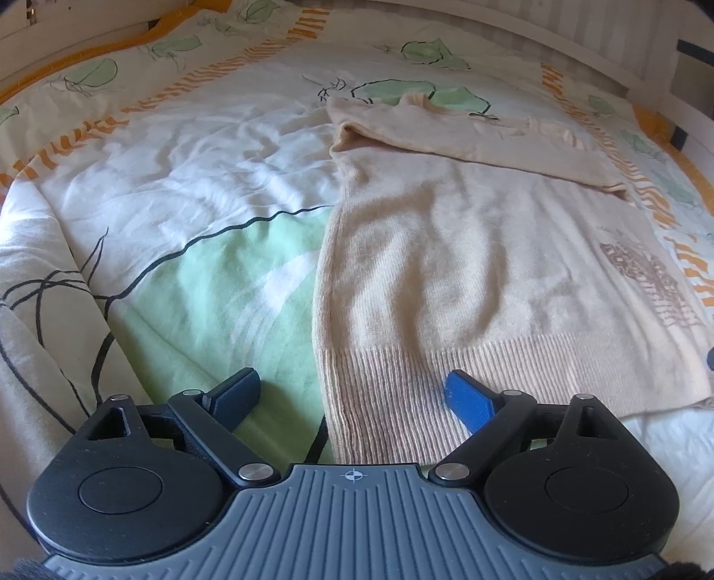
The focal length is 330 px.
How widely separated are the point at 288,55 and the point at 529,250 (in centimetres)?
69.8

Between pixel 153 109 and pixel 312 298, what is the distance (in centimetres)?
43.1

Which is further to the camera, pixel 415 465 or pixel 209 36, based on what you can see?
pixel 209 36

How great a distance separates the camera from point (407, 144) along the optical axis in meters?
0.29

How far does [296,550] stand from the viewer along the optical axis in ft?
0.13

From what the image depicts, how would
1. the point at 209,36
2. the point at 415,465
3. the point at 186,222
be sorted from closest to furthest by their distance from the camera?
the point at 415,465 → the point at 186,222 → the point at 209,36

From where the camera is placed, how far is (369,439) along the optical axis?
11.4cm

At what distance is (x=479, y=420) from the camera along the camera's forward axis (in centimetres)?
9.8

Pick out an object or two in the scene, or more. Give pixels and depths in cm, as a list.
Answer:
- sleeve (469, 134): 32.3 cm
- bed (179, 179): 22.9 cm
- cream knitted sweater (446, 268): 17.5 cm

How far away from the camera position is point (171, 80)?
0.46 m

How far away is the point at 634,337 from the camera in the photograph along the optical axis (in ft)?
0.50

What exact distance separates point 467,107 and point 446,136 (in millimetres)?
178

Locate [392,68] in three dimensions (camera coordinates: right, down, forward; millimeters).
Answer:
(86, -494, 587)

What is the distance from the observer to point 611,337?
14.8 cm

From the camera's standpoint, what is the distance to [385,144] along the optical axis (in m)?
0.29

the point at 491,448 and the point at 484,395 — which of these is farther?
the point at 484,395

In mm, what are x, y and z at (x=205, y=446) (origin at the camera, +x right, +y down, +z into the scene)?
(-35, 35, 67)

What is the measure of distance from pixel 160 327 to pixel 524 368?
0.568 feet
